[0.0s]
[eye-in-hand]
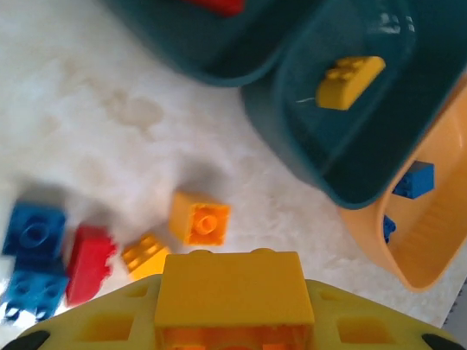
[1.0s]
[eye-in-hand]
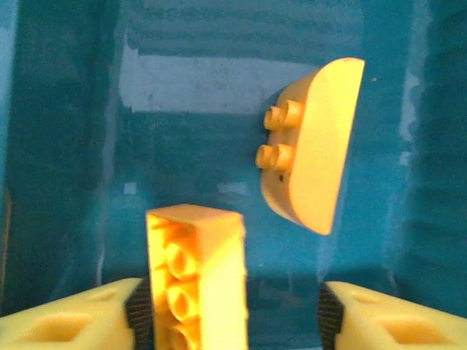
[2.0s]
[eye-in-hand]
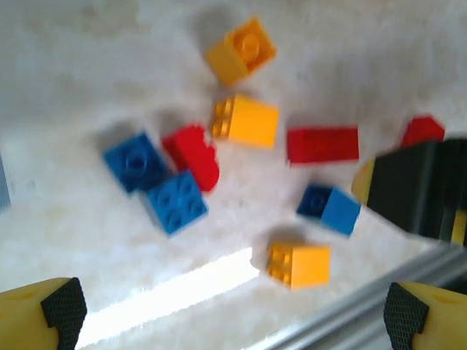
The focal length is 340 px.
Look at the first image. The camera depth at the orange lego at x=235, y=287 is 7 cm.
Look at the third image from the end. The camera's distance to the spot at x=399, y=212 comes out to 43 cm.
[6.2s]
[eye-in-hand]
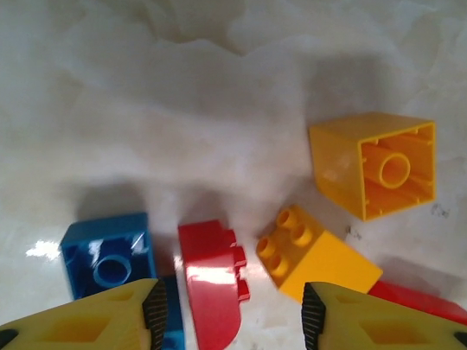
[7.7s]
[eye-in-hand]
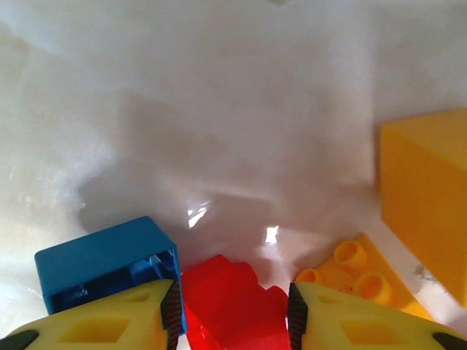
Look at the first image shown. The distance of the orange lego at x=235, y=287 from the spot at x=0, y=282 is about 23 cm.
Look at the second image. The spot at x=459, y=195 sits 14 cm from the camera.
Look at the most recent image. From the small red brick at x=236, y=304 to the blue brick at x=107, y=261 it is 4 cm.
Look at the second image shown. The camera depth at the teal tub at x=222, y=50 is 14 cm.
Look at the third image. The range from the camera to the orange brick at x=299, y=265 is 27 cm.
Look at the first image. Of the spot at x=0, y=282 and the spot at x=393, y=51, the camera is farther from the spot at x=393, y=51.
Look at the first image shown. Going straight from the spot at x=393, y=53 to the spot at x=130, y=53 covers 28 cm.
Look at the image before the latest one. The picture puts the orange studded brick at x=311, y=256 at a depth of 14 cm.
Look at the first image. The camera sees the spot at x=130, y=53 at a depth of 24 cm.
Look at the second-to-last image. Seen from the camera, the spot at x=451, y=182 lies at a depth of 18 cm.
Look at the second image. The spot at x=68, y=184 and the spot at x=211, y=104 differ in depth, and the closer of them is the spot at x=68, y=184.
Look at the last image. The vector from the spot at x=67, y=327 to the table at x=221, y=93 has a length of 6 cm.
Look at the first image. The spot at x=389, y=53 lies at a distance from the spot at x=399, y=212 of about 19 cm.
